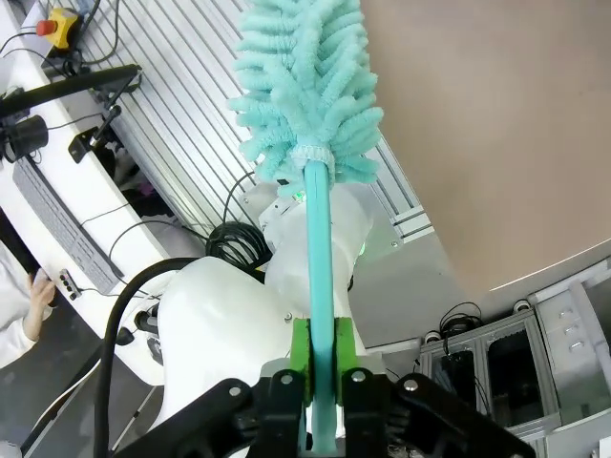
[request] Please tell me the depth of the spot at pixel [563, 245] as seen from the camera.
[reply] 0.400 metres, roughly.
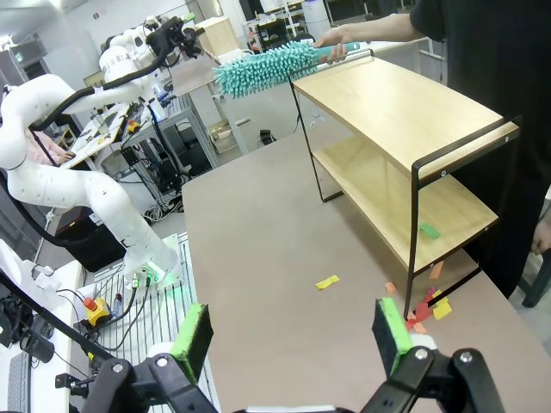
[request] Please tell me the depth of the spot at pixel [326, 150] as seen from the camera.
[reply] 0.716 metres, roughly.
